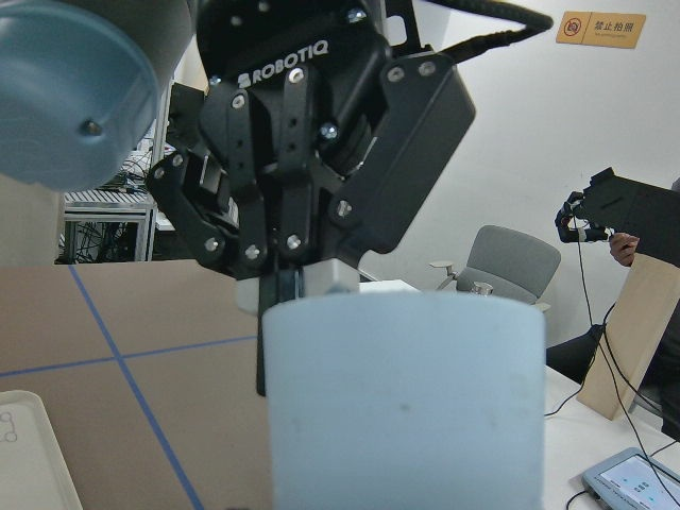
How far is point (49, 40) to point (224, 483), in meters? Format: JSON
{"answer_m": 0.553}

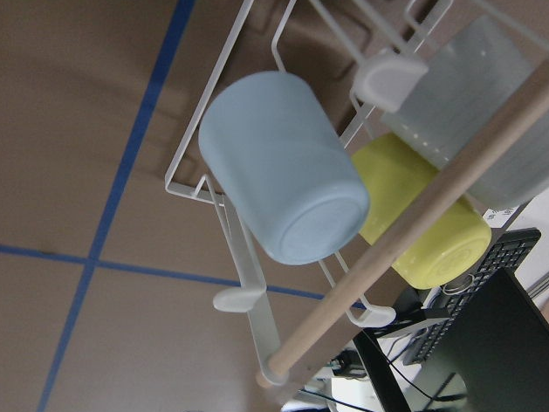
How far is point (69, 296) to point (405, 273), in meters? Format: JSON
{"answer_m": 0.346}

